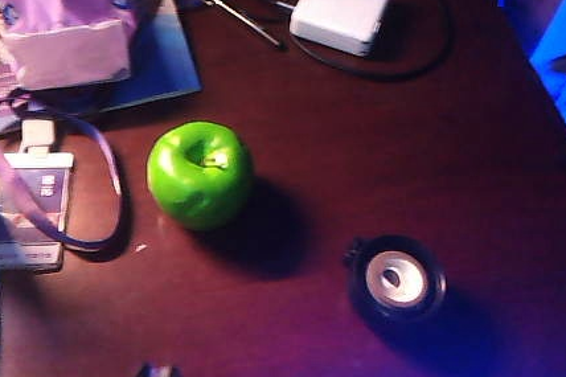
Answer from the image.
Edge to edge, how wide is the green apple?
81 mm
Compare the depth of the white charger @ (339, 11) and the purple strap. Which is farther?
The white charger is the more distant one.
How long would a straight line from the white charger @ (339, 11) to the purple strap @ (21, 196) be?
Close to 337 mm.
